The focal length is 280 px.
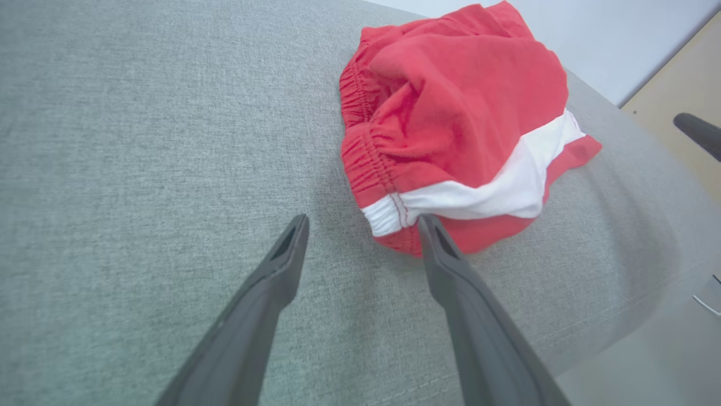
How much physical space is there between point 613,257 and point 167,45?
1.168 ft

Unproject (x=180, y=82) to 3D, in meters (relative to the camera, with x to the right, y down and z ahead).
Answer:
(-0.102, -0.075, 0.151)

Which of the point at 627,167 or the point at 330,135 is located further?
the point at 627,167

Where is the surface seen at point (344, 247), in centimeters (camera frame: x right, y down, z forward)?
(-0.8, 1.6, 13.7)

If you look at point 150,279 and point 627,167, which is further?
point 627,167

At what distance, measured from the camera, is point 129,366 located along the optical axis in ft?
0.299

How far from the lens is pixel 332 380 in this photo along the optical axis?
114mm

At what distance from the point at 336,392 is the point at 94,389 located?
0.085 m

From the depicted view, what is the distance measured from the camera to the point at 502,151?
14.0 cm

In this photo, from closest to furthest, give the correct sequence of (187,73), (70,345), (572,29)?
(70,345)
(187,73)
(572,29)

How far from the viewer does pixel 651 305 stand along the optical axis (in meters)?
0.205

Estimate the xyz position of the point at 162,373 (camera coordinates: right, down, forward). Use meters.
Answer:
(-0.071, 0.056, 0.094)

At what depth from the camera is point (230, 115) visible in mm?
151

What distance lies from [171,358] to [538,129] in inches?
9.39

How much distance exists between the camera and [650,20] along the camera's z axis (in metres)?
0.724

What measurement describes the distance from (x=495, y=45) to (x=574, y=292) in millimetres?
168

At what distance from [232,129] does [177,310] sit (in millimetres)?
93

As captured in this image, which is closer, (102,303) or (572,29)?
(102,303)

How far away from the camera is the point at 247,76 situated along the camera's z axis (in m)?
0.171

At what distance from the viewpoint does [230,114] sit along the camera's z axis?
0.151 metres

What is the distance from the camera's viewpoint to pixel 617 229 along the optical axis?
0.233 m

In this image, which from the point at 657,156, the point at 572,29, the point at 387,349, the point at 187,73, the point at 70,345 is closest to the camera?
the point at 70,345

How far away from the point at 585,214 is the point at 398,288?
0.197m
